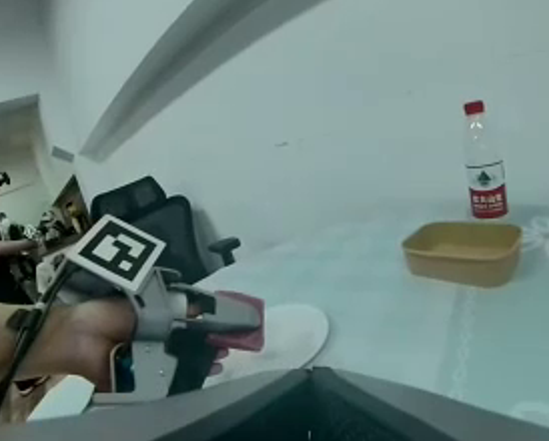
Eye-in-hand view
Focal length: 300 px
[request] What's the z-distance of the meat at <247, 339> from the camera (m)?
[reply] Approximately 0.297 m.
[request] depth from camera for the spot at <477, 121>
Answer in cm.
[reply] Close to 40.3 cm.
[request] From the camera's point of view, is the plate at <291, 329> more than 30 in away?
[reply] no
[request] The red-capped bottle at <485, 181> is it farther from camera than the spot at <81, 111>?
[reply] no
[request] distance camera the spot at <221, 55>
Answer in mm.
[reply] 1024 mm from the camera.
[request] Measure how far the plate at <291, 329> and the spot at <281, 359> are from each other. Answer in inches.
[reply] Straight line: 2.2 in.
